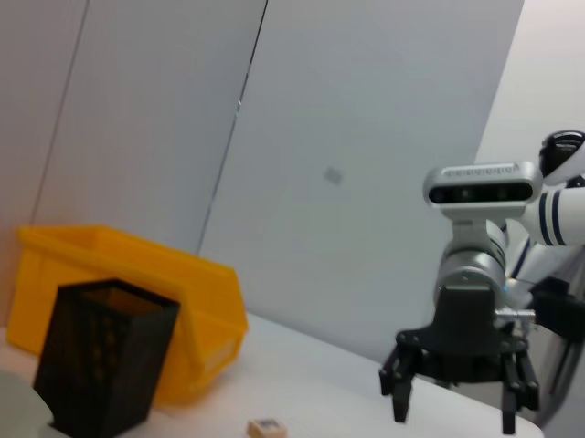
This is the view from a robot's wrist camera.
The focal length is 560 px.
Query: Tell me whether point (x=569, y=163) is closer to the camera than point (x=507, y=146).
Result: yes
Query: how far away is point (x=473, y=129) from point (x=260, y=199)
(in cm) A rough figure will do.
Result: 37
Query: How distant is point (x=72, y=182) from the pen holder at pixel (x=105, y=370)? (in cm) A rough figure will do.
Result: 29
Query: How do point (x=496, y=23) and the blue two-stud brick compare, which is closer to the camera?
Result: can't see any blue two-stud brick
